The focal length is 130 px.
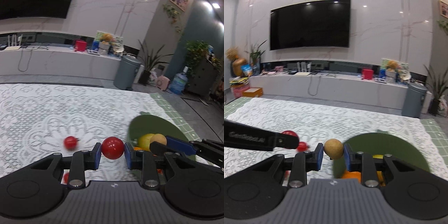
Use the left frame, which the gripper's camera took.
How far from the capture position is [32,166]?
70 millimetres

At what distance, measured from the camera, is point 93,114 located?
40.5 cm

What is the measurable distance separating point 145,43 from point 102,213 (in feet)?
6.929

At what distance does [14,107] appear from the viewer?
31.1 cm

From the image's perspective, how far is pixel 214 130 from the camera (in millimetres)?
1629

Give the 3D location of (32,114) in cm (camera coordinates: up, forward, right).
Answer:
(-0.5, 32.0, -23.0)

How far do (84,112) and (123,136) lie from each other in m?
0.145

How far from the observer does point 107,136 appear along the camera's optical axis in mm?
347

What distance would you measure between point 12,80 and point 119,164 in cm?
145.7

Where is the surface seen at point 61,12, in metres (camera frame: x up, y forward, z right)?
(1.141, 1.052, -0.577)

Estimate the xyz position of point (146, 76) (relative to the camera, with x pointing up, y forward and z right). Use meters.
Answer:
(0.560, 1.926, 0.536)

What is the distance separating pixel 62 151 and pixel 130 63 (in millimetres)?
1360

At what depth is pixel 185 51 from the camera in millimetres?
2067

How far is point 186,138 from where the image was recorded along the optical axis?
0.315 meters

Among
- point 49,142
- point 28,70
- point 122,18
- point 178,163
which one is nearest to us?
point 178,163

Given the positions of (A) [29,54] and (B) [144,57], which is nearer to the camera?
(A) [29,54]

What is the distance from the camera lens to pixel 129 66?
4.708 ft

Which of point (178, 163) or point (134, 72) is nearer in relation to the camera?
point (178, 163)

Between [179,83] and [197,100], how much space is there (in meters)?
0.906

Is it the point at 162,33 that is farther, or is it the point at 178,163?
the point at 162,33

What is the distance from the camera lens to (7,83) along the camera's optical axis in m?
1.024

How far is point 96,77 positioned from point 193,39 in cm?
214.5

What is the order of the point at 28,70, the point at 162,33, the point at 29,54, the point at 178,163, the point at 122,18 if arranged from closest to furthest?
the point at 178,163, the point at 29,54, the point at 28,70, the point at 122,18, the point at 162,33
